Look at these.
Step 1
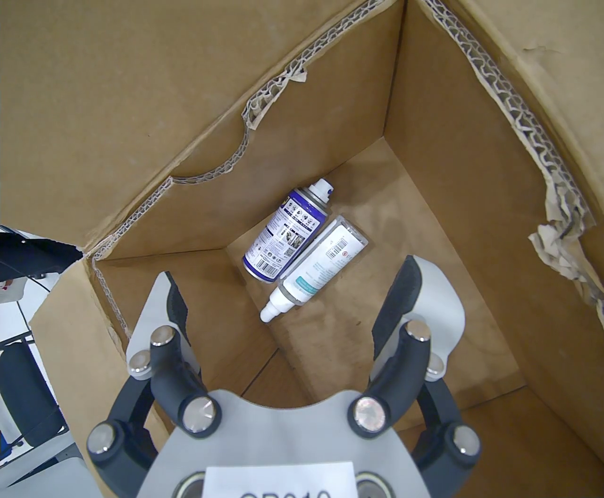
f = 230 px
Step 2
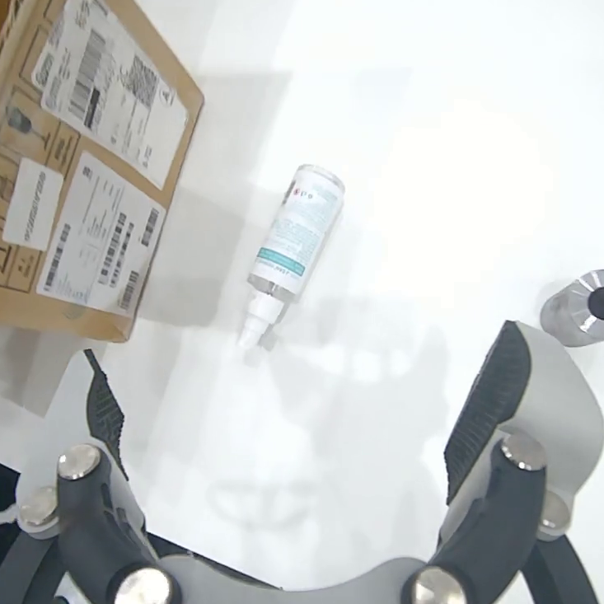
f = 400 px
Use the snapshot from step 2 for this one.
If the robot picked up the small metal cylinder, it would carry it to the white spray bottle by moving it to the left in the frame.
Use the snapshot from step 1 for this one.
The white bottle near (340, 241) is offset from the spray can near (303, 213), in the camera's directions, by 3.4 centimetres right, 2.6 centimetres down and 0.5 centimetres back.
